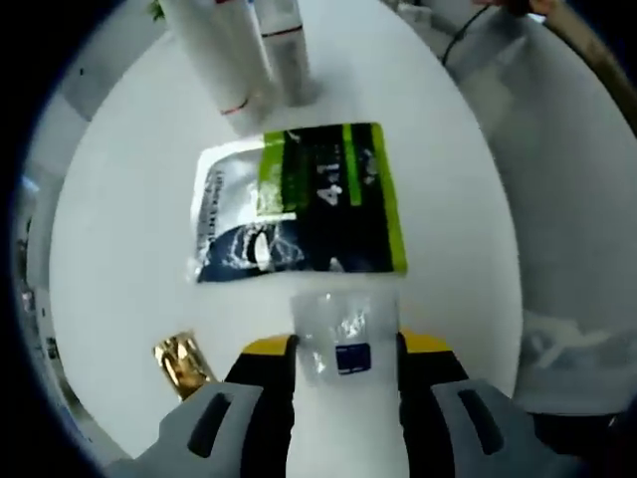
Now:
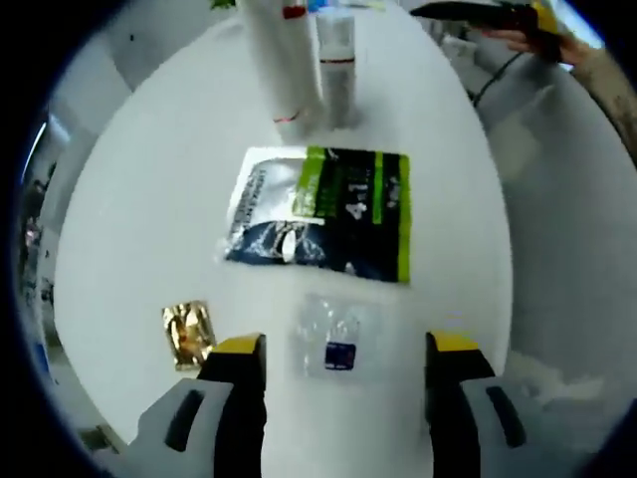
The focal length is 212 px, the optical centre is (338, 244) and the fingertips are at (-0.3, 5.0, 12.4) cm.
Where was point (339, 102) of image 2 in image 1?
[291, 77]
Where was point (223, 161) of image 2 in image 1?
[177, 172]
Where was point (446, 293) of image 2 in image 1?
[448, 272]
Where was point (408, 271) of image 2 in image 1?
[403, 255]
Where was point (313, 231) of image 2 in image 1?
[285, 229]
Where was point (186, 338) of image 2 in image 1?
[182, 374]
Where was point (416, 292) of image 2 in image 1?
[414, 279]
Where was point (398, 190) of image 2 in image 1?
[375, 163]
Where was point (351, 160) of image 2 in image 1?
[315, 139]
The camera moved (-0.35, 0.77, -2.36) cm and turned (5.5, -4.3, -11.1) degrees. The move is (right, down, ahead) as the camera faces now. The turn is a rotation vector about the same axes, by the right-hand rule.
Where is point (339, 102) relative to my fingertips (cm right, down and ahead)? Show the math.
Same point in image 1: (291, 77)
Lens distortion: too large to triangulate
Depth by eye ≈ 15.9 cm
Right of the camera ≈ 0.1 cm
Down from the camera ≈ -12.8 cm
From the fingertips = (right, down, depth) − fingertips = (0.1, -12.8, 15.9) − (-0.3, 5.0, 12.4) = (0.4, -17.8, 3.5) cm
If I closed now, would that point be between the fingertips? no
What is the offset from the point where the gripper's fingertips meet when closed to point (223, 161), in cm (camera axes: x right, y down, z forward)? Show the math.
Same point in image 1: (177, 172)
Lens distortion: too large to triangulate
Depth by eye ≈ 19.1 cm
Right of the camera ≈ -12.5 cm
Down from the camera ≈ -9.0 cm
From the fingertips = (right, down, depth) − fingertips = (-12.5, -9.0, 19.1) − (-0.3, 5.0, 12.4) = (-12.2, -14.0, 6.7) cm
If I closed now, would that point be between the fingertips? no
